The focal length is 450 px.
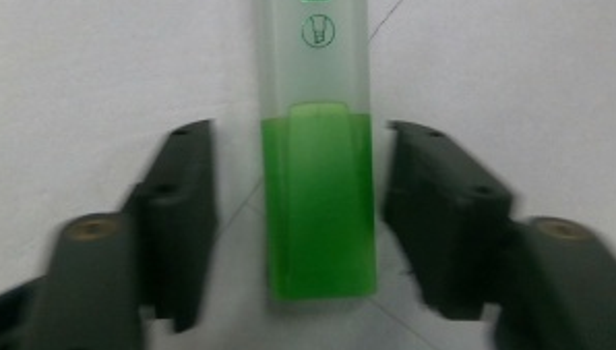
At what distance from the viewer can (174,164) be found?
80 mm

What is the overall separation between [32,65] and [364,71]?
3.02 inches

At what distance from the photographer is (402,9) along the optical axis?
109 mm

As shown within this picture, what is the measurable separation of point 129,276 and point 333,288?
4.8cm

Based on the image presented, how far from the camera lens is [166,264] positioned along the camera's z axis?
71 millimetres

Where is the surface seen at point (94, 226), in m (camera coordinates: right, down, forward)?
(-0.034, 0.008, 0.068)

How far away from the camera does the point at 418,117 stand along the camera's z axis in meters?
0.109

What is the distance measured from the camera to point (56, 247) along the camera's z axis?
2.49 inches

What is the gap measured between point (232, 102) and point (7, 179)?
0.185 feet

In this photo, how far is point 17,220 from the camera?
10.1 cm

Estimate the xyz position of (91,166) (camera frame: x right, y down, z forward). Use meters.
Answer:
(-0.051, -0.002, 0.103)

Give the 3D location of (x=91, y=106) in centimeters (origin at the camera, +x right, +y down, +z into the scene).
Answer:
(-5.1, -1.6, 10.3)

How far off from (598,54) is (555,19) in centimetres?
1.3

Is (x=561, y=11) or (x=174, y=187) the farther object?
(x=561, y=11)

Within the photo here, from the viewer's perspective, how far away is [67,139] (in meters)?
0.102

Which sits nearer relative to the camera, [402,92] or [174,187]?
[174,187]

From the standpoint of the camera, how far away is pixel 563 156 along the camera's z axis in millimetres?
112

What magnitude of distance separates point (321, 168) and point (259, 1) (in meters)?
0.043

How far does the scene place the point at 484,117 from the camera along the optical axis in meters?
0.110

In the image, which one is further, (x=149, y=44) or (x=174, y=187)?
(x=149, y=44)
